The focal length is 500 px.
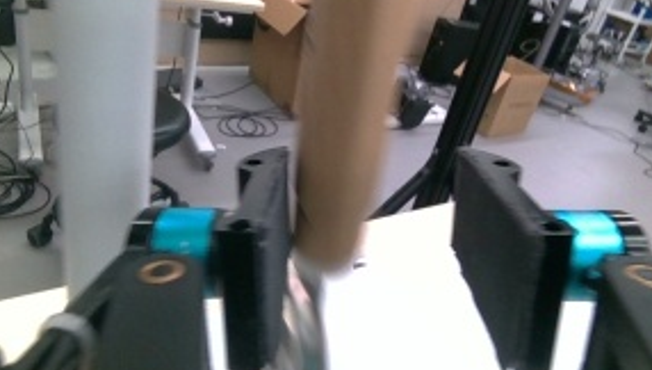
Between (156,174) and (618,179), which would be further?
(618,179)

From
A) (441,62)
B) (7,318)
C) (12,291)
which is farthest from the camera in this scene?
(441,62)

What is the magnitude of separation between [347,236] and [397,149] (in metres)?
2.262

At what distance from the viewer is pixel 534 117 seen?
10.398ft

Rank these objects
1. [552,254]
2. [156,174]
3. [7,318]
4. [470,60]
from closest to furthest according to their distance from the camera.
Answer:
[552,254], [7,318], [470,60], [156,174]

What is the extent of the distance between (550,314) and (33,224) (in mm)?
1624

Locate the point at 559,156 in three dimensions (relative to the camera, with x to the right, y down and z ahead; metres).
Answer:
(1.279, -0.158, 2.695)

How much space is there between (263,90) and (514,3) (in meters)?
1.509

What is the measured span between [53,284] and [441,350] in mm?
1123

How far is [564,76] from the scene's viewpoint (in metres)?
3.817

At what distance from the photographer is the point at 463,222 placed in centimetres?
10.7

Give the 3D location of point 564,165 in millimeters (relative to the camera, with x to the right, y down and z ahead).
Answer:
(1262, -104, 2610)

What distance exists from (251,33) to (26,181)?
1.497 metres

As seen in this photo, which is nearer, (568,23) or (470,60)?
(470,60)

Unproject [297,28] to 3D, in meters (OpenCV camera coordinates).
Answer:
(-0.128, -0.704, 2.203)

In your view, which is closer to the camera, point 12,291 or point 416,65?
point 12,291

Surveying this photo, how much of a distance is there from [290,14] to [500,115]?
1.257m

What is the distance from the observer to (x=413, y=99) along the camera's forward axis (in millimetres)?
2473

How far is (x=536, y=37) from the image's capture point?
3.481 metres

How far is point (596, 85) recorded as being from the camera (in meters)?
3.875

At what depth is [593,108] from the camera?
11.880 ft

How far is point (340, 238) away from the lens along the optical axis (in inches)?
4.05

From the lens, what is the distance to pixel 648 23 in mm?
4997
